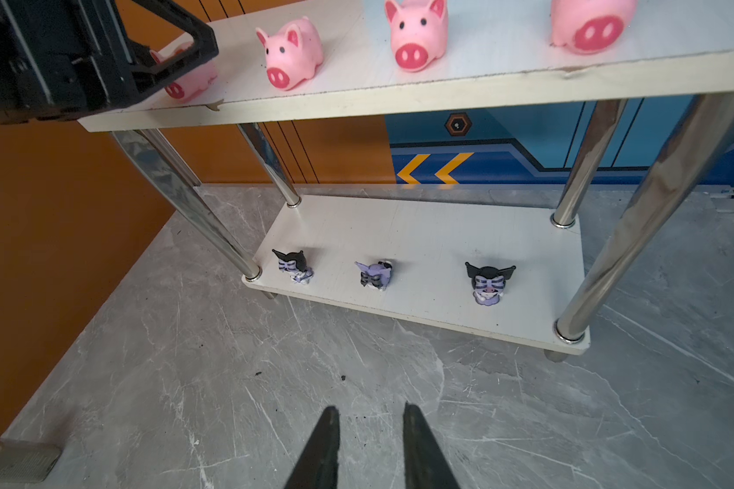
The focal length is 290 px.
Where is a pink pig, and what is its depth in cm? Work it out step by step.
Position in the image: (419, 20)
Edges: (391, 35), (447, 35)
Apparent size = 447 - 391 = 56 px
Real size: about 3.0 cm
Distance = focal length * real size / apparent size = 290 * 3.0 / 56 = 15.5 cm
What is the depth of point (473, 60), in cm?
15.6
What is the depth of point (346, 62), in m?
0.196
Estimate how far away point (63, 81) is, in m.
0.134
